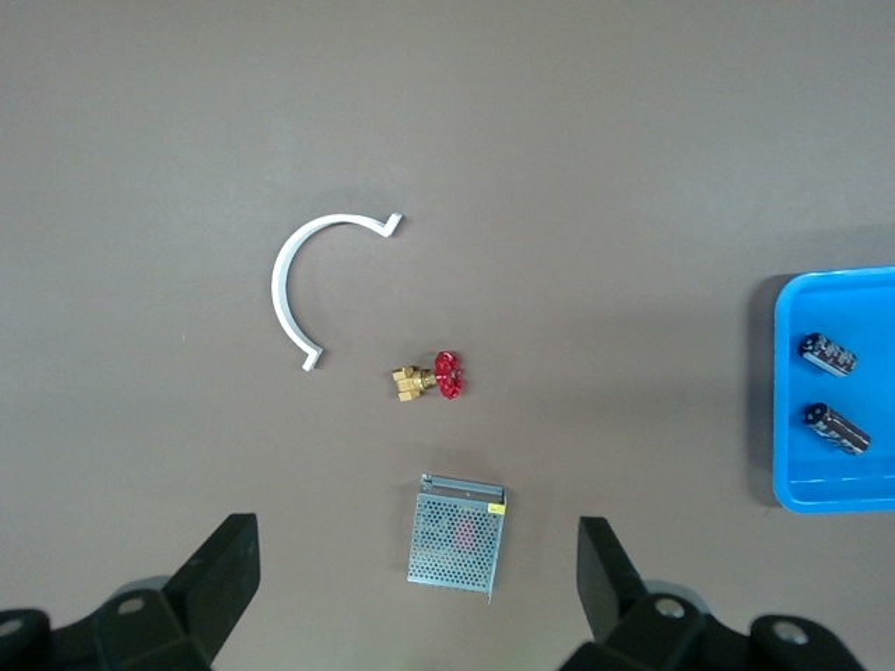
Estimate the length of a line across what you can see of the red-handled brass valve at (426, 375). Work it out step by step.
Real span ≈ 7.6 cm
Edges: (393, 377), (462, 374)
Apparent span = √((462 - 393)² + (377 - 374)²) = 69 px
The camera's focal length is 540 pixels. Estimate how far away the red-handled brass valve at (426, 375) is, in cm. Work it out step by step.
Distance = focal length × real span / apparent span = 540 × 7.6 / 69 = 59.5 cm
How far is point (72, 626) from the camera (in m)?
0.107
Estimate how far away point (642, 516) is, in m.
0.633
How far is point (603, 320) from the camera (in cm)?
60.0
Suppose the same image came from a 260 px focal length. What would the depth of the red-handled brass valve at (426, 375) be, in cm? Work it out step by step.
Distance = focal length × real span / apparent span = 260 × 7.6 / 69 = 28.6 cm
